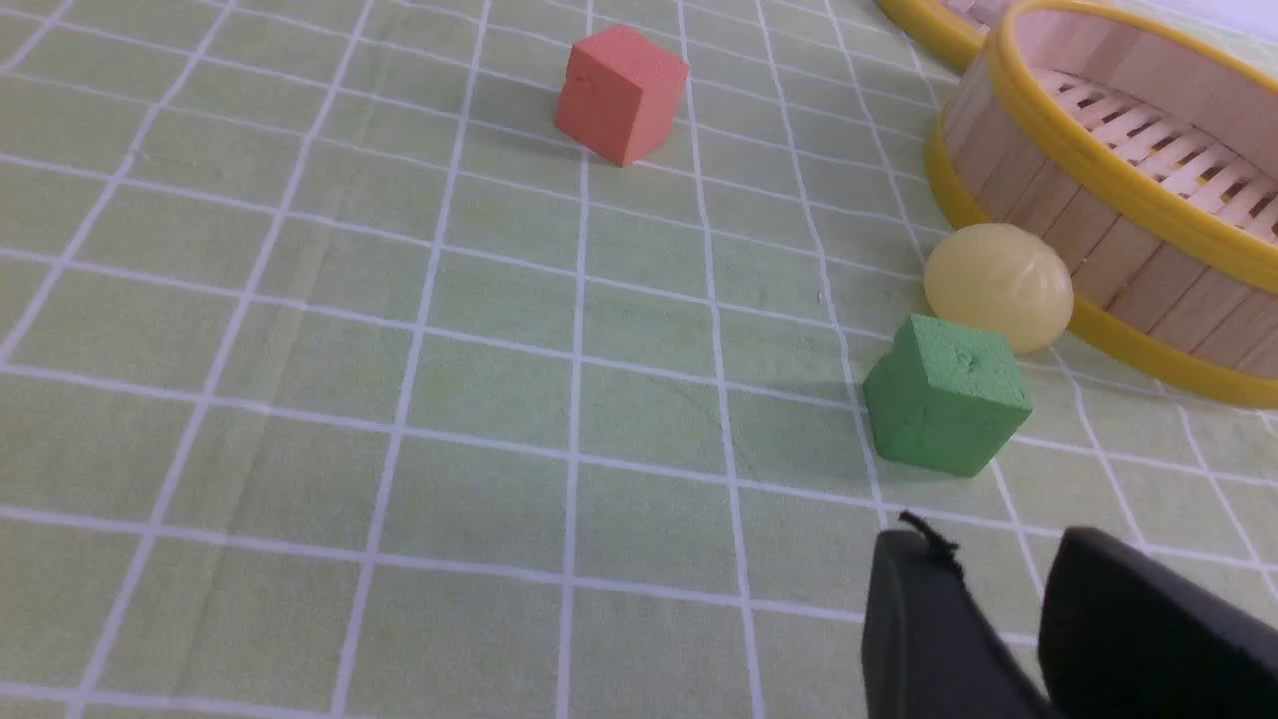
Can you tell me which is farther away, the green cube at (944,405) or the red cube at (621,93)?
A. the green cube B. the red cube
B. the red cube
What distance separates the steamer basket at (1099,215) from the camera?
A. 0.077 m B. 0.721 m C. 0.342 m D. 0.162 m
C. 0.342 m
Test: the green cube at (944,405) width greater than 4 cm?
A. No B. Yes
B. Yes
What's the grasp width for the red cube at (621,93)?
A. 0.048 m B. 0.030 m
A. 0.048 m
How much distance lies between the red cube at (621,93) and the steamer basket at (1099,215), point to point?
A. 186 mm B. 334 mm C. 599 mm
A. 186 mm
